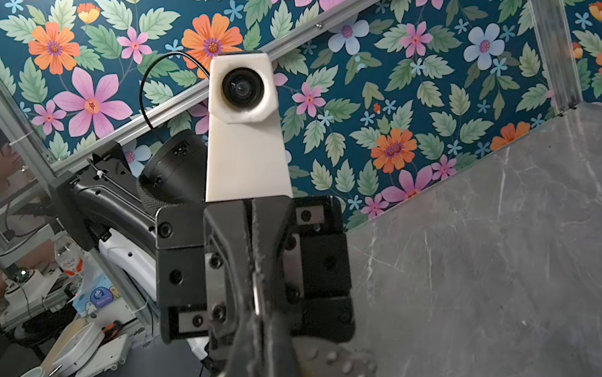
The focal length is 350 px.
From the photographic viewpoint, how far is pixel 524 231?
1.975 feet

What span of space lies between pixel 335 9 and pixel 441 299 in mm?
490

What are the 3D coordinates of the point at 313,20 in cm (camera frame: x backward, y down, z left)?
(-64.6, -30.3, -2.5)

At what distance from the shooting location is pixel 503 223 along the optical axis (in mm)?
630

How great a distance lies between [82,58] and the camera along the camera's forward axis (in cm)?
59.5

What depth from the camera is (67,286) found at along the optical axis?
112.5 cm

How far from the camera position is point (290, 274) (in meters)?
0.18

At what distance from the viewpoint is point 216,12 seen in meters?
0.62

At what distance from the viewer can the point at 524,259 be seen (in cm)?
56.8

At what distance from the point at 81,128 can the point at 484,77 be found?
33.24 inches

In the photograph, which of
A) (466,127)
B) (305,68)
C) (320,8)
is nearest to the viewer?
(320,8)

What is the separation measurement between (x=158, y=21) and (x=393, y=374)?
2.119 ft

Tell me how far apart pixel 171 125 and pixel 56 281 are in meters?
0.84

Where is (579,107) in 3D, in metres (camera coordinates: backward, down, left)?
(-0.777, -0.163, -0.564)

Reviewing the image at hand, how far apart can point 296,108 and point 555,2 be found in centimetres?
55.0

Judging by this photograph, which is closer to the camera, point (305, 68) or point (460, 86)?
point (305, 68)

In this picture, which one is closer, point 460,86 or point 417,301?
point 417,301

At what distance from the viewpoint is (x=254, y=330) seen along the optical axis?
0.09 metres

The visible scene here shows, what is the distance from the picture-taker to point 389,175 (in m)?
0.83

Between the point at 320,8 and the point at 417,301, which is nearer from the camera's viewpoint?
the point at 417,301

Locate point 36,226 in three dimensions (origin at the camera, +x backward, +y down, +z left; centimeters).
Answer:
(-74.8, 7.8, 59.0)

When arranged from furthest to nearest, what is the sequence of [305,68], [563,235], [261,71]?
[305,68], [563,235], [261,71]

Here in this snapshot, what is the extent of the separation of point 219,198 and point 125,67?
564 mm
